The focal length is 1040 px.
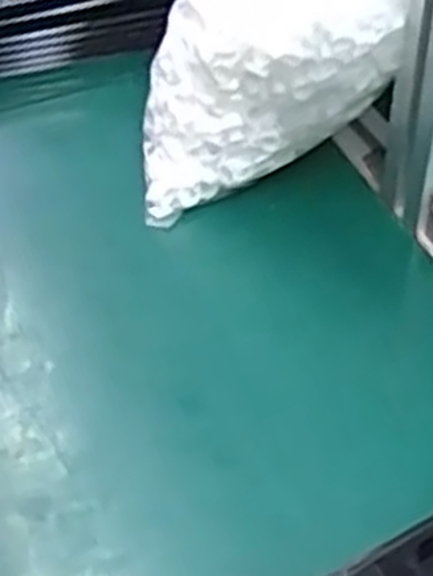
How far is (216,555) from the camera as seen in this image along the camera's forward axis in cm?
44.1

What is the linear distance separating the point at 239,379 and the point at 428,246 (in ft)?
0.46

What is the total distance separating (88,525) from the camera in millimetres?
453

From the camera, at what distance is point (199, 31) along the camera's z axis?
0.54 m

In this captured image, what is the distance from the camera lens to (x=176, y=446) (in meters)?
0.48

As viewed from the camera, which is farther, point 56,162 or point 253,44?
point 56,162

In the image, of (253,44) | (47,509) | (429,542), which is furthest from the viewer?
(253,44)

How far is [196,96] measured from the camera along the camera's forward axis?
55.4cm

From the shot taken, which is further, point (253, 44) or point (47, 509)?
point (253, 44)

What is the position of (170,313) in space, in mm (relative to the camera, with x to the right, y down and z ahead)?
(-24, 13, 542)

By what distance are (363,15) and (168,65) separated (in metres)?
0.12

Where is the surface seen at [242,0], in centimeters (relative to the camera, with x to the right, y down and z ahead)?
(1.3, -14.4, 51.8)

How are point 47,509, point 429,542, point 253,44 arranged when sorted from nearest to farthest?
1. point 429,542
2. point 47,509
3. point 253,44

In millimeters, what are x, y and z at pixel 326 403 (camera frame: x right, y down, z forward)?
(53, 56, 510)

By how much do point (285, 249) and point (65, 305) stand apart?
12.8 centimetres

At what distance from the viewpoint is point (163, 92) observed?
56.9cm

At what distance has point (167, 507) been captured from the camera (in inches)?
17.97

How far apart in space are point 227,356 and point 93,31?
0.911 ft

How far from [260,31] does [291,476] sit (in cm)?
21.4

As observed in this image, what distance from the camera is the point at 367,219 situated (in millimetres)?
599

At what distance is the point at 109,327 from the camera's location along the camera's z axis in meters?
0.53

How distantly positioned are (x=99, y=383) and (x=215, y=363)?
58 millimetres

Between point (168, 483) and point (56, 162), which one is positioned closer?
point (168, 483)
